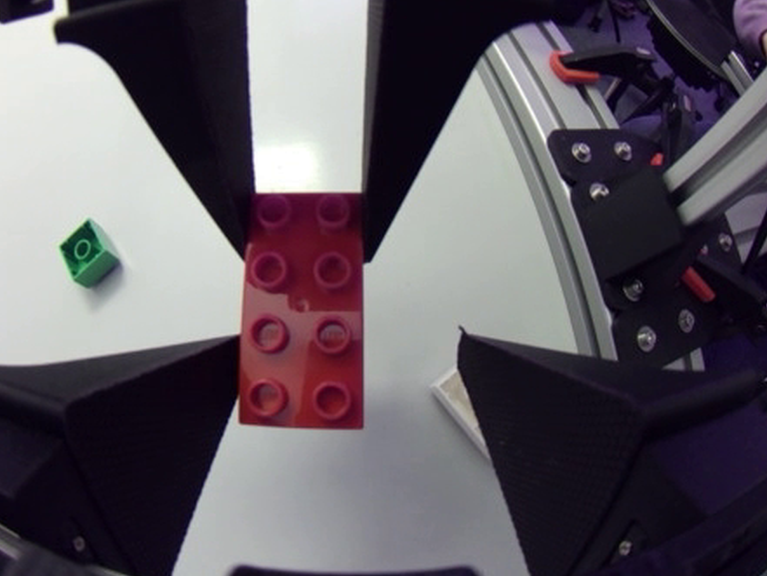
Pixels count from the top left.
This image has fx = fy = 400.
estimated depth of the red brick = 9.6 centimetres.
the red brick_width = 3.0 centimetres.
